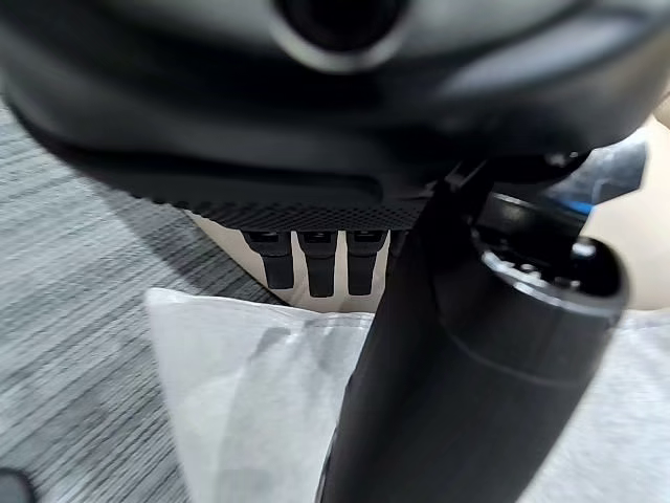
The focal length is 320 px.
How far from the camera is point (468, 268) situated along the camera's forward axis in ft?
0.202

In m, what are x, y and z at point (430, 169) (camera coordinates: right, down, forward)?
(0.016, -0.019, 0.063)

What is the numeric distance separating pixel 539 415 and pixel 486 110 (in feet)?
0.200

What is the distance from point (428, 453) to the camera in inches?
2.96

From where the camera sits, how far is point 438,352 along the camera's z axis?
6.8 centimetres

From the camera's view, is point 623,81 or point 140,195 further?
point 140,195

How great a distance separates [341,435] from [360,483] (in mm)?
16

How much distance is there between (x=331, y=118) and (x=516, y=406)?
6.6cm

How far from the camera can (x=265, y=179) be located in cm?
6.5

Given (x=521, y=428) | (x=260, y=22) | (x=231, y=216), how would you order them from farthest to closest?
1. (x=231, y=216)
2. (x=521, y=428)
3. (x=260, y=22)

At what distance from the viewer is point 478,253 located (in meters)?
0.060

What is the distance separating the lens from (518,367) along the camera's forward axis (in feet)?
0.196

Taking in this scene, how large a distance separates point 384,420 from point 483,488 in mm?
29

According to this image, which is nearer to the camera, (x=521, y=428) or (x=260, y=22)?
(x=260, y=22)

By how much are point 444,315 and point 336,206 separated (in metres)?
0.037

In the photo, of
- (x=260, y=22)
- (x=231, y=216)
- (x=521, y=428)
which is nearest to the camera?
(x=260, y=22)

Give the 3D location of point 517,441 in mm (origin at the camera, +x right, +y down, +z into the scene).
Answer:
(37, 39, 70)

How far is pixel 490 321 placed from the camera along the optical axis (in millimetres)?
60

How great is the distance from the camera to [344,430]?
9.9 cm

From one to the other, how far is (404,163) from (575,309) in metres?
0.039

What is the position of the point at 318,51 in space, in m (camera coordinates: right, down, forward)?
(-0.005, -0.031, 0.047)

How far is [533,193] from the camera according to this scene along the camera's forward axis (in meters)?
0.060

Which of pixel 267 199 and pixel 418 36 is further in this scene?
pixel 267 199
